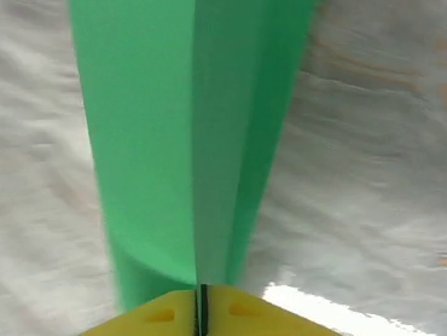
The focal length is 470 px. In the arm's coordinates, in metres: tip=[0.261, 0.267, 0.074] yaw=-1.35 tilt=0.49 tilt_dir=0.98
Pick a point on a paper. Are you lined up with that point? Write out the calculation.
Paper: pixel (195, 62)
Going straight down, the gripper lands at: (267, 228)
Error right in the image ≈ -0.023 m
Error up in the image ≈ 0.053 m
Image right, in the arm's axes = (cos(yaw), sin(yaw)) = (cos(-1.35), sin(-1.35)) = (0.219, -0.976)
Image up, in the arm's axes = (-sin(yaw), cos(yaw)) = (0.976, 0.219)
Move = error right × image right + error up × image up = -0.023 × (0.219, -0.976) + 0.053 × (0.976, 0.219) = (0.047, 0.034) m
Goal = tip + move = (0.261, 0.267) + (0.047, 0.034) = (0.308, 0.301) m
Distance to move = √(0.047² + 0.034²) = 0.058 m
Lined up (within 0.02 m)? 0.058 ≥ 0.02, so no
